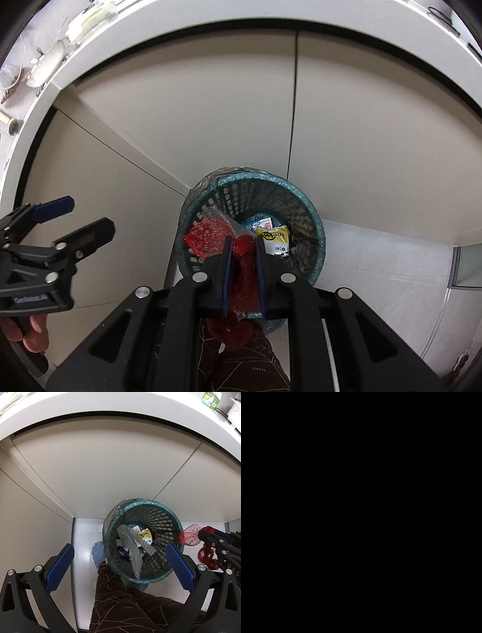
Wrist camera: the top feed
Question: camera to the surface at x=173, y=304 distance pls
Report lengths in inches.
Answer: 2.2

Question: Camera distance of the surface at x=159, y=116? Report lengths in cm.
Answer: 28.0

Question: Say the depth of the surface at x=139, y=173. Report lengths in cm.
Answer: 51.3

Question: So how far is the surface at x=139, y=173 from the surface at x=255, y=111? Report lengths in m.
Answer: 0.452

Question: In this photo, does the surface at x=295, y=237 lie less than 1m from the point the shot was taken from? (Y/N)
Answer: Y

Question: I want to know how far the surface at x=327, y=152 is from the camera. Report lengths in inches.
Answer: 10.3

